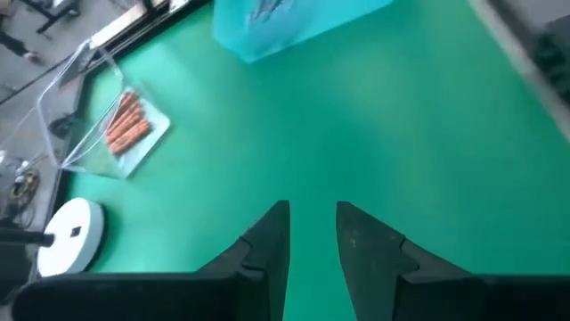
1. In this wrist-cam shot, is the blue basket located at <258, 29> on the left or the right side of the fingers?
left
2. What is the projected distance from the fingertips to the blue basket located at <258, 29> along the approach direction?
0.325m
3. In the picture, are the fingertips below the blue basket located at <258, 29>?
yes
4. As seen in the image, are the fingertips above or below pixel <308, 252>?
above
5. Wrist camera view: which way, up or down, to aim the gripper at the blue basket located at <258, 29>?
up
